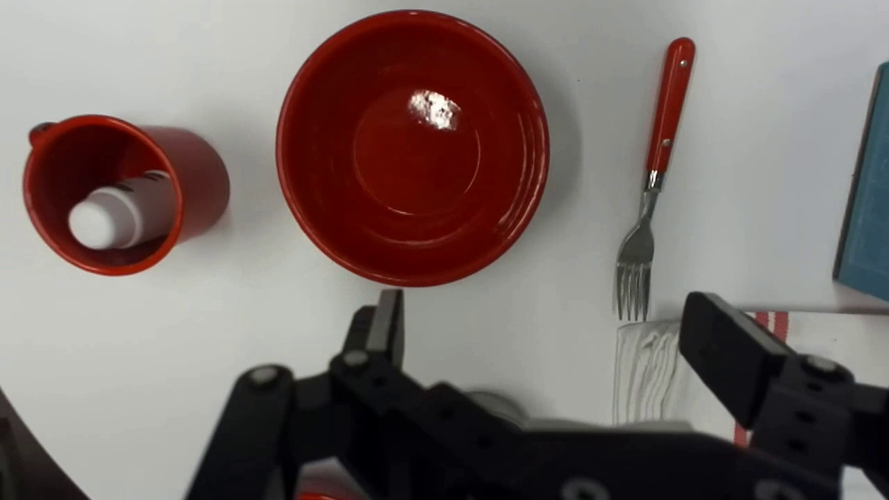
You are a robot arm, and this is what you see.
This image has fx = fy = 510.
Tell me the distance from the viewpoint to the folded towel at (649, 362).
38.3cm
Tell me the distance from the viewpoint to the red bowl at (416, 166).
35.3cm
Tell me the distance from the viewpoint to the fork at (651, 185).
35.4cm
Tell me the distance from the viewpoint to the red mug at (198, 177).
31.8cm
